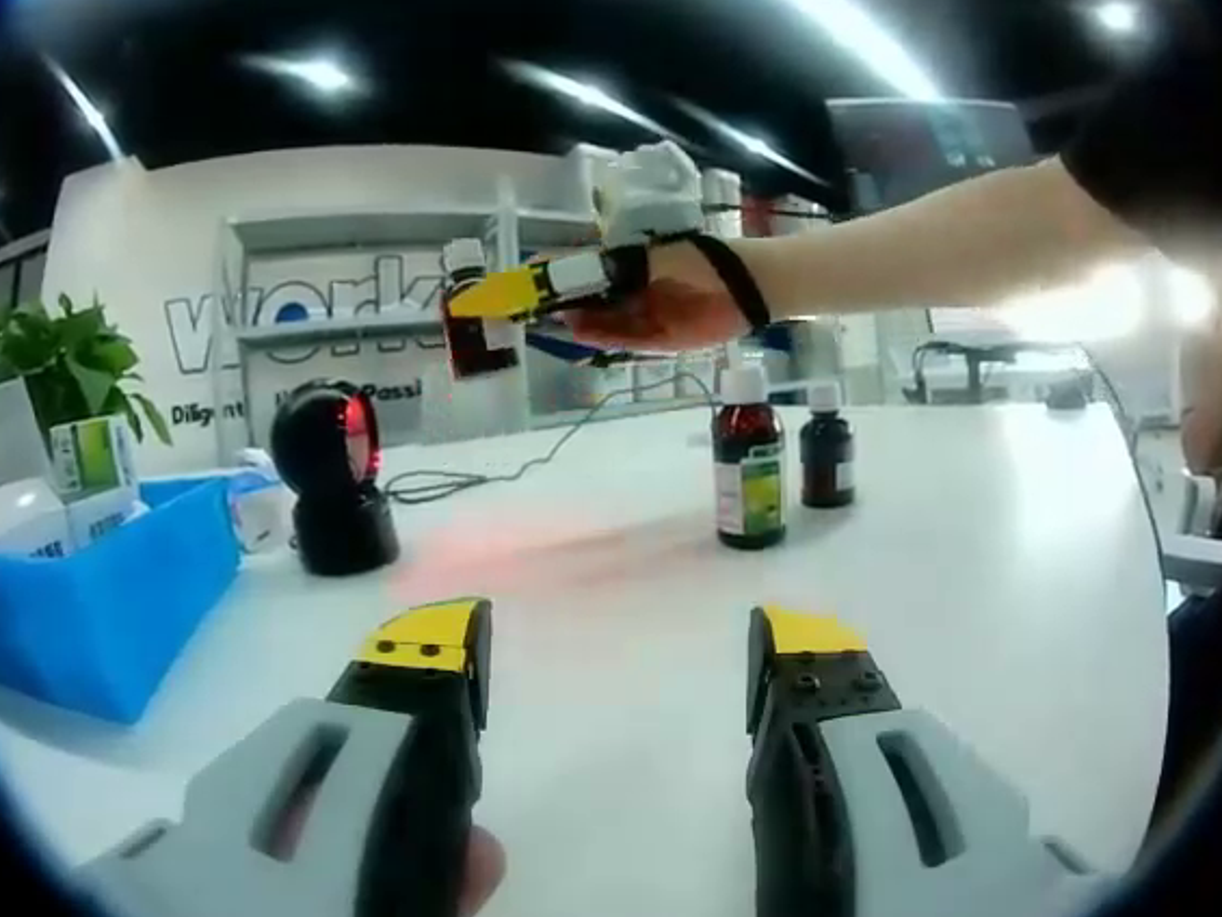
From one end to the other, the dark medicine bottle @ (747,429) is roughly 11.3cm.
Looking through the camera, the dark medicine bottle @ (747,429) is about 26.8cm away.
